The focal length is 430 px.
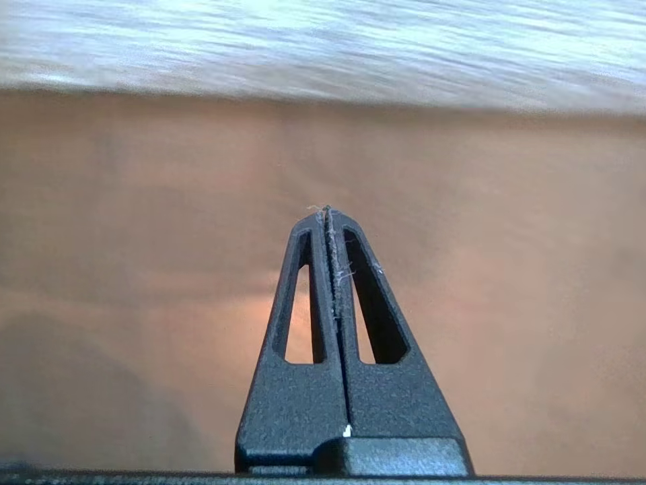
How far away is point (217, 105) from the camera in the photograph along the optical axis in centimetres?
30.2

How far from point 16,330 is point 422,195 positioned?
0.374m

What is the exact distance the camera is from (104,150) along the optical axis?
1.020ft

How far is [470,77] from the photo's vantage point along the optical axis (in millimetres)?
297

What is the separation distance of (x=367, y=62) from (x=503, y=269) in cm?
19.8

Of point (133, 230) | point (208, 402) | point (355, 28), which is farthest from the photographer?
point (208, 402)

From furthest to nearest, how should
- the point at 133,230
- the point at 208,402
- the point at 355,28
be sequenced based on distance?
1. the point at 208,402
2. the point at 133,230
3. the point at 355,28

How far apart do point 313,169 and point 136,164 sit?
133mm

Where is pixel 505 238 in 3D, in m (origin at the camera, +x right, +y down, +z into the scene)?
(0.143, -0.003, 0.353)

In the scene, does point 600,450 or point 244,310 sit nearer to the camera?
point 244,310

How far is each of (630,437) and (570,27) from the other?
1.282ft

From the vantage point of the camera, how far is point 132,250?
346 millimetres

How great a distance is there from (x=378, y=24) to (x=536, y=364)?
1.047 feet

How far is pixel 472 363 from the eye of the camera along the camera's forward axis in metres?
0.401

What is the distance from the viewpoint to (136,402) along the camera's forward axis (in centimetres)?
41.0

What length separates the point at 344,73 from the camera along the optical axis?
0.292 metres

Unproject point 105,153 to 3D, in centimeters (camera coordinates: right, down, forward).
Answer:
(-16.2, -6.6, 31.2)

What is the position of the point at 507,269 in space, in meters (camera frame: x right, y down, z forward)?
(0.149, 0.022, 0.364)

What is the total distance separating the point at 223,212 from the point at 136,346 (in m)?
0.158

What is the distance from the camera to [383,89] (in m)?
0.298

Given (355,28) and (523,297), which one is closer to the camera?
(355,28)

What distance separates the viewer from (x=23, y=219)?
12.99 inches

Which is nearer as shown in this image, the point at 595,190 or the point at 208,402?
the point at 595,190
